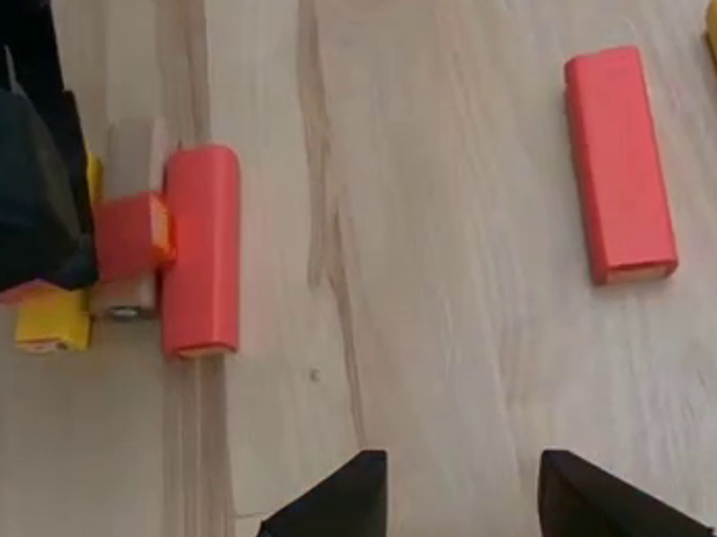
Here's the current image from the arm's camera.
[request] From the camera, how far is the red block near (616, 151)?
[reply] The camera is 8.1 inches from the red block near (616, 151).
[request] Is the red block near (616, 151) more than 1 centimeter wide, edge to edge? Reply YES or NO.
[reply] YES
